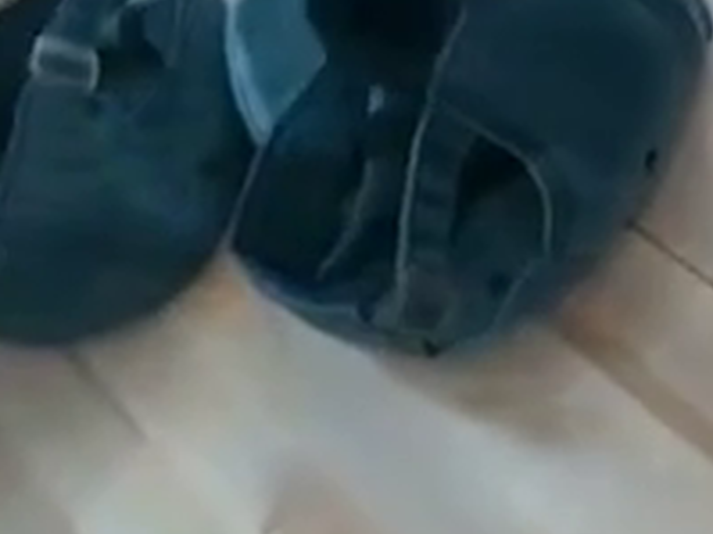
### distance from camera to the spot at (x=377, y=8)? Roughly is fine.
Its depth is about 31 cm.

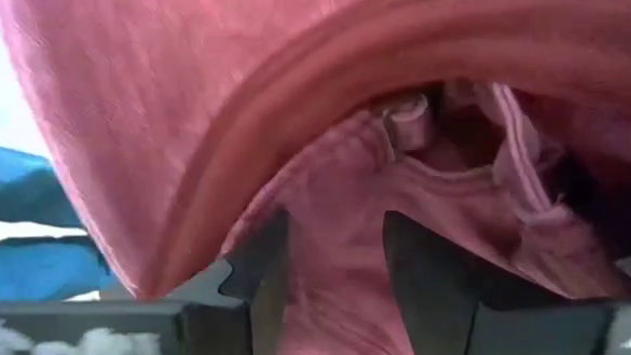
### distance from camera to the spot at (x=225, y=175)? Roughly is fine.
Its depth is about 10 cm.

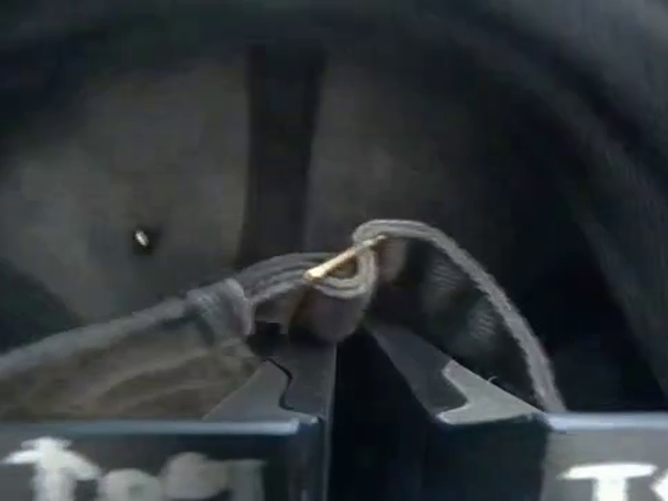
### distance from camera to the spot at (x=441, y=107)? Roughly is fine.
Its depth is about 13 cm.

